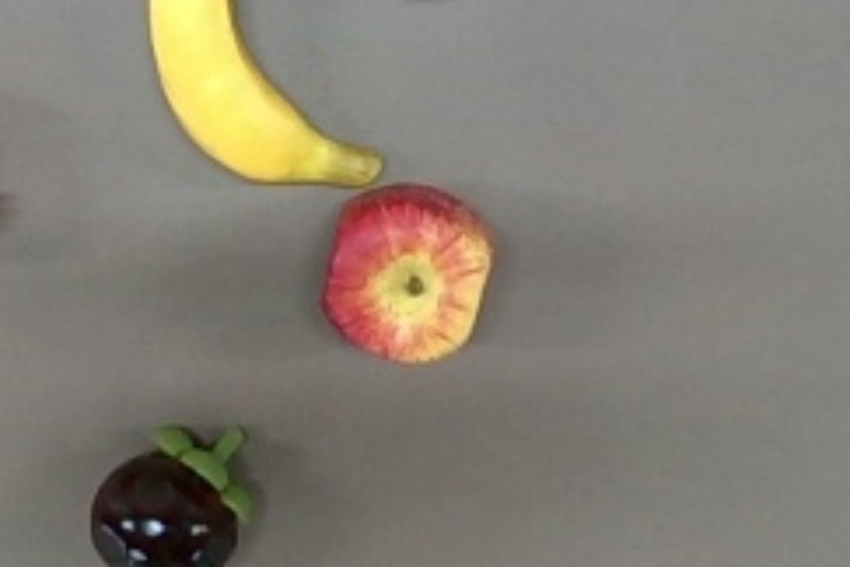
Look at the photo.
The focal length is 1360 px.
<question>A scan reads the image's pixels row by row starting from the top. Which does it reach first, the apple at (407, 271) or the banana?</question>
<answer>The banana</answer>
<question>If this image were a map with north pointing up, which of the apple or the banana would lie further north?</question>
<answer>The banana</answer>
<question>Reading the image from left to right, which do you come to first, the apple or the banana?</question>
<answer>The banana</answer>
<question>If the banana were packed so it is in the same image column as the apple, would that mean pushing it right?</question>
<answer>Yes</answer>
